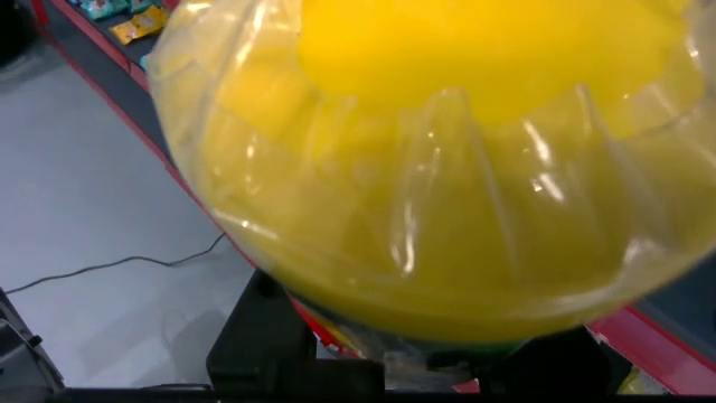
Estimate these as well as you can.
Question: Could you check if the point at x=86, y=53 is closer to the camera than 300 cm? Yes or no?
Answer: Yes

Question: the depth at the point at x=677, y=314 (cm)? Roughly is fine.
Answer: About 28 cm from the camera.

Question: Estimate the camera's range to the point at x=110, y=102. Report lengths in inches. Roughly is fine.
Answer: It's about 59 in away.

